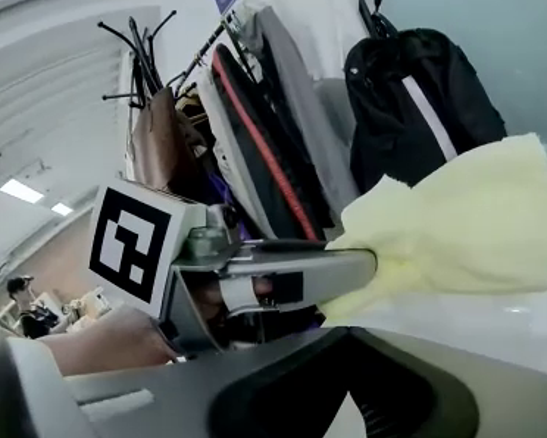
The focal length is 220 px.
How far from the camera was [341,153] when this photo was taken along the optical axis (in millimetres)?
484

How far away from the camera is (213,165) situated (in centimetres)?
81.0

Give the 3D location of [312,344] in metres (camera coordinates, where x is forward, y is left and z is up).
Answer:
(0.087, -0.014, -0.053)

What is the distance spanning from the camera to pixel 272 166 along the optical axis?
2.004 feet

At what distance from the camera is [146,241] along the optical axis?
0.409ft

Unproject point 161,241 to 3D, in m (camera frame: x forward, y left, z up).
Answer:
(0.124, 0.061, -0.012)

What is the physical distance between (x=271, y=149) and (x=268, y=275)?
50.7cm

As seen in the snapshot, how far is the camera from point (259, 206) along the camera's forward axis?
0.702 meters

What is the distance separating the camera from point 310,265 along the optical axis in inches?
5.38

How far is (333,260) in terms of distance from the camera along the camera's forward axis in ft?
0.456

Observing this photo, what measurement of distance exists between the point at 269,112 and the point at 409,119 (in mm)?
383

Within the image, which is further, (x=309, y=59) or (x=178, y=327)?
(x=309, y=59)

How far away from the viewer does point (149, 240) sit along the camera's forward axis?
0.124 meters

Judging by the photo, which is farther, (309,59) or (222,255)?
(309,59)

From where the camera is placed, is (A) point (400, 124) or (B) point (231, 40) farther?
(B) point (231, 40)

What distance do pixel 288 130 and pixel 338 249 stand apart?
1.783 feet

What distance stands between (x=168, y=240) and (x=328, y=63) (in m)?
0.558
